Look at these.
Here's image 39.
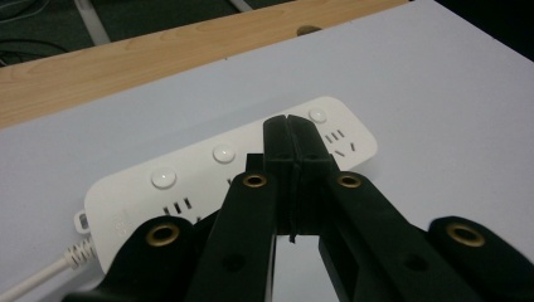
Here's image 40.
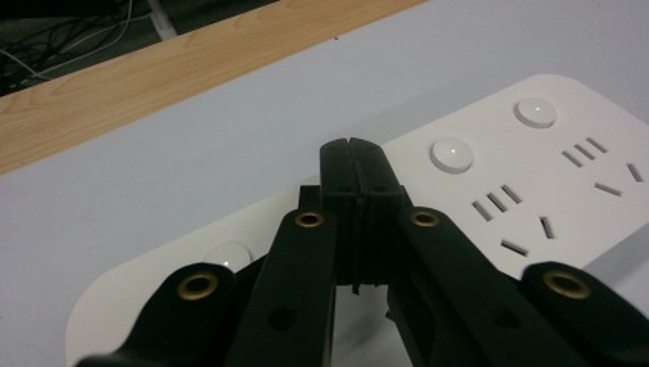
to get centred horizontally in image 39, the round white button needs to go right.
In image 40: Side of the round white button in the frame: right.
